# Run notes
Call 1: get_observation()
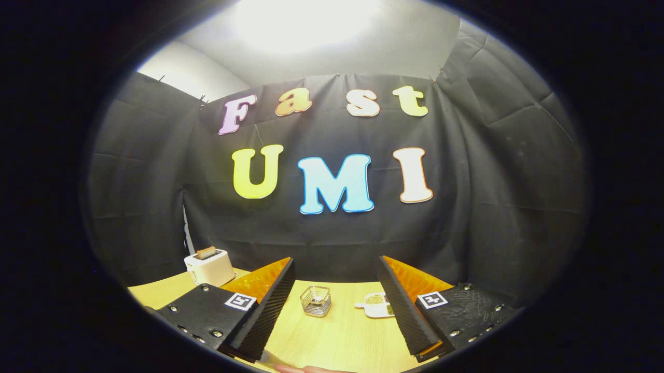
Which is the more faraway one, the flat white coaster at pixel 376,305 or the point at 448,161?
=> the point at 448,161
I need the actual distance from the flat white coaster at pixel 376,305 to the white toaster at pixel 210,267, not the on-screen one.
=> roughly 62.3 cm
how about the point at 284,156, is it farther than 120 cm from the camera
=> nope
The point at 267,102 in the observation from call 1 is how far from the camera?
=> roughly 83.3 cm
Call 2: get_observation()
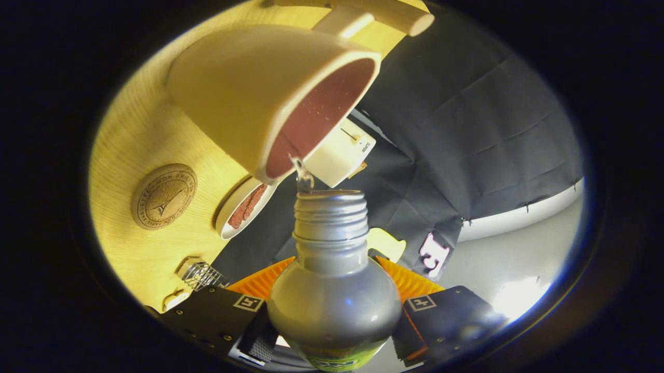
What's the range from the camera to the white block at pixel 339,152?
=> roughly 37.2 cm
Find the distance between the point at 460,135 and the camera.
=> roughly 58.9 cm
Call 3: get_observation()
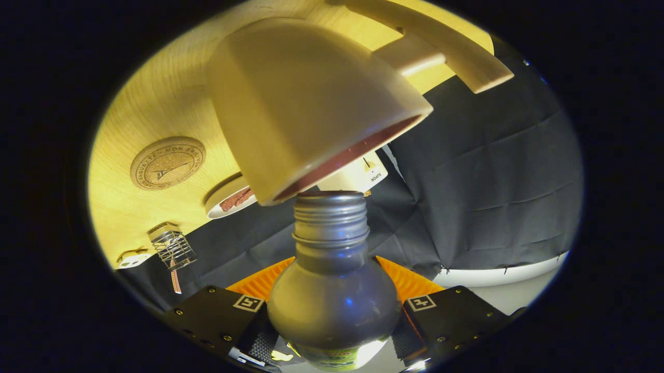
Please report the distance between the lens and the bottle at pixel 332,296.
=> roughly 6.5 cm
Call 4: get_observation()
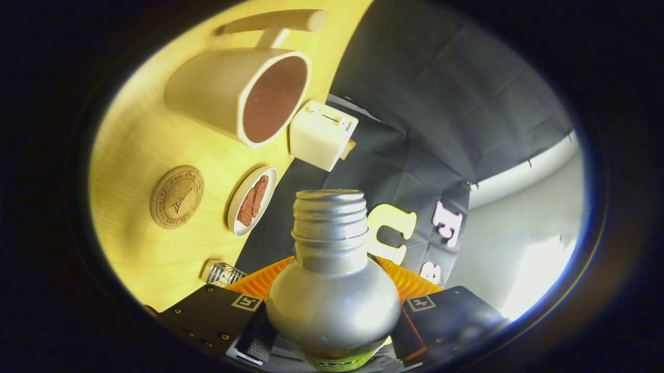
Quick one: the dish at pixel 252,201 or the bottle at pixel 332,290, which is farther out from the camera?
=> the dish
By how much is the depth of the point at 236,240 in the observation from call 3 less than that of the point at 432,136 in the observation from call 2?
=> 15.5 cm
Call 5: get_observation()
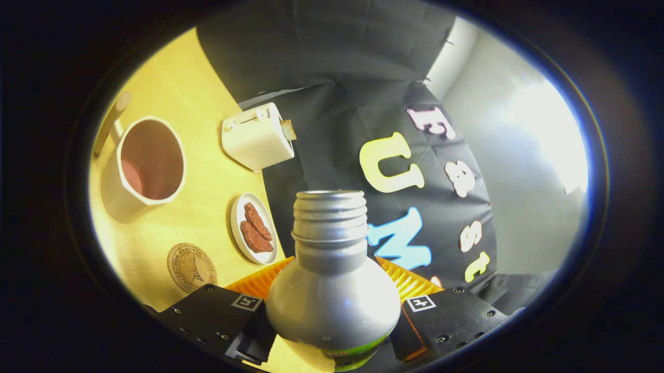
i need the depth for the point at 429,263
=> roughly 66.3 cm
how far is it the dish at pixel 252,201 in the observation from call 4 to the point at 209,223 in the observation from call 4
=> roughly 14.6 cm
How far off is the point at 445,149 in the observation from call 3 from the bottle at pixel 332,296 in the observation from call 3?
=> roughly 78.8 cm
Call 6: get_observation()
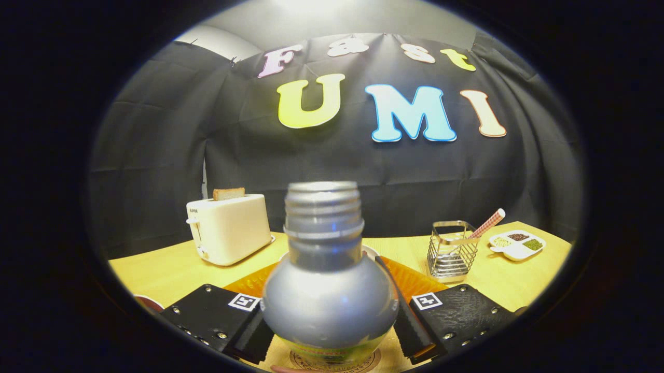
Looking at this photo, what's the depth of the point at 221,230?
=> roughly 28.8 cm
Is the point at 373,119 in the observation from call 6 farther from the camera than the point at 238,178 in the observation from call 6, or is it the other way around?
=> the point at 238,178 in the observation from call 6
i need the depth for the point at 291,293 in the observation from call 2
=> roughly 6.9 cm
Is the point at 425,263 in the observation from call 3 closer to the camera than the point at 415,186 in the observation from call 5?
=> nope
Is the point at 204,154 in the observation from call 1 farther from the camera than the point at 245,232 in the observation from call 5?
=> yep
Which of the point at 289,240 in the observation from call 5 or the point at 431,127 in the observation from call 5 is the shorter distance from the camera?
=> the point at 289,240 in the observation from call 5
